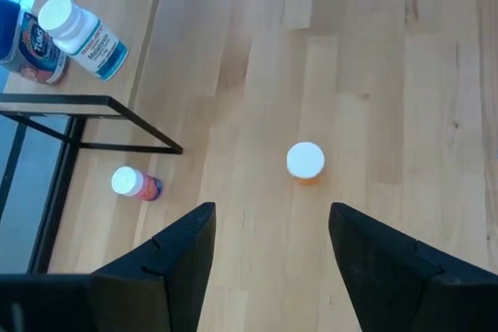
Calculate the gripper-frame translation, excluding approach, that aligns the gripper with the white bottle at <83, 37>.
A: left: 174 mm and down: 78 mm
B: right: 174 mm and up: 78 mm
C: right: 174 mm and down: 78 mm
D: left: 174 mm and up: 78 mm
=> D
In the photo, does the pink bottle at <133, 183> appear to the left of the hand?
A: Yes
B: No
=> A
how far is the white cap at <304, 153> off the gripper centerline, left or right?
A: left: 62 mm
B: right: 62 mm
=> B
Determine the axial distance between the fingertips and the white cap at <304, 153>.
A: 256 mm
B: 156 mm
=> A
would 100 mm of forward travel leave the gripper short of the white bottle at <83, 37>
A: Yes
B: No
=> A
